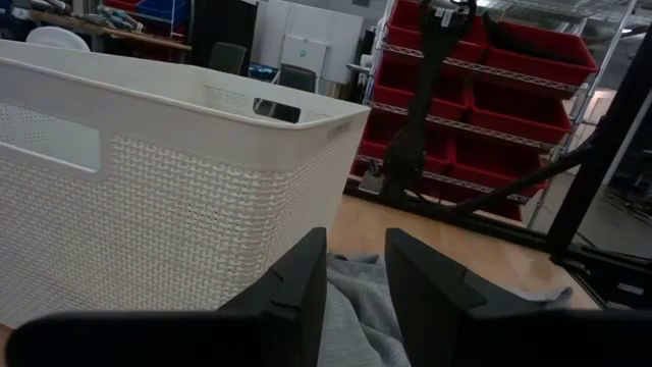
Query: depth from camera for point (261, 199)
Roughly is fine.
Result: 17cm
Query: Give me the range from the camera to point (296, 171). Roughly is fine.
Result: 19cm
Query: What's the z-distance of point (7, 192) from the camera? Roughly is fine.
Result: 20cm
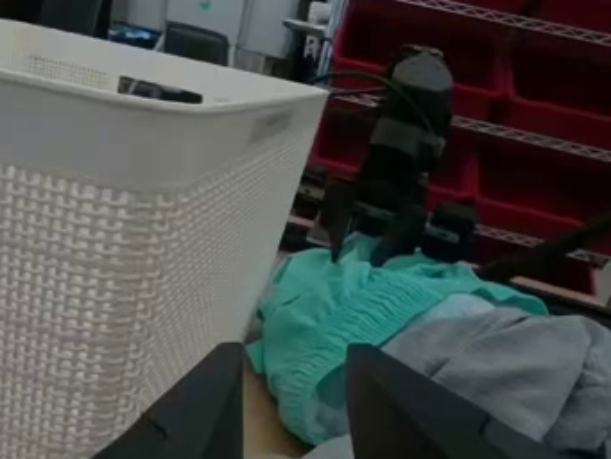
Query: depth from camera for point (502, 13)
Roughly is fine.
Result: 167cm
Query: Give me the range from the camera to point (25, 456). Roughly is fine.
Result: 19cm
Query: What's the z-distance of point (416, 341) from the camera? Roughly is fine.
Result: 41cm
